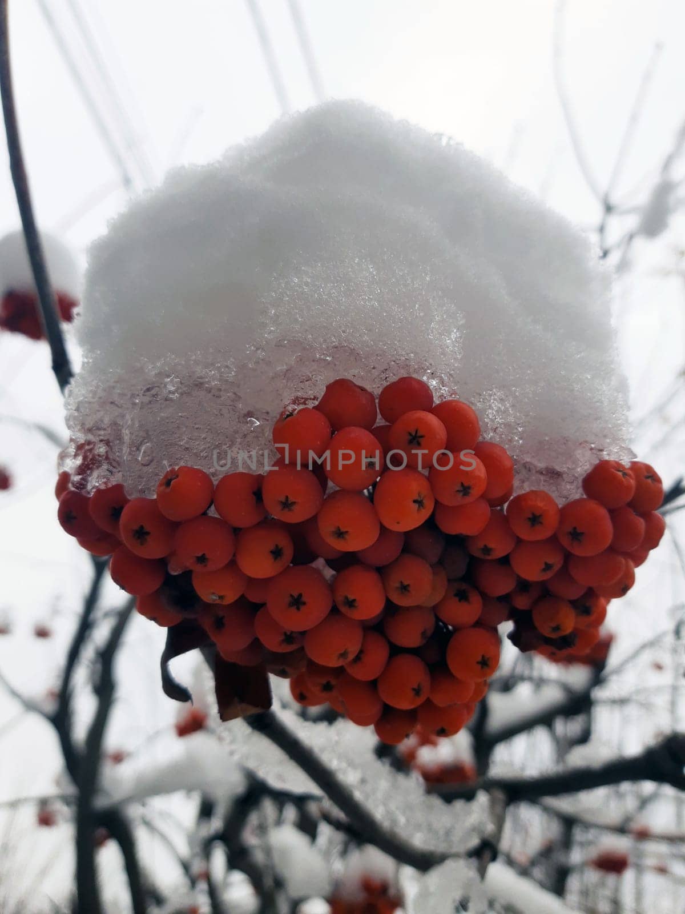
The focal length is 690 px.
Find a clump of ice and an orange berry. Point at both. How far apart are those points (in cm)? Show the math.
Clump of ice: pixel (341, 303), depth ≈ 10.8 cm
Orange berry: pixel (299, 598), depth ≈ 9.8 cm
Gap across the image ≈ 4.5 cm
Depth gap = 10.8 - 9.8 = 1.0 cm
Straight-line distance = sqrt(gap across the image^2 + depth gap^2) = sqrt(4.5^2 + 1.0^2) = 4.6 cm
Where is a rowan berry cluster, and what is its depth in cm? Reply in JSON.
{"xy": [377, 556], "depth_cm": 10.1}
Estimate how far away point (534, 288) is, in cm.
12.3
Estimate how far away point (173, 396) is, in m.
0.106
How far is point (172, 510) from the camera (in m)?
0.096
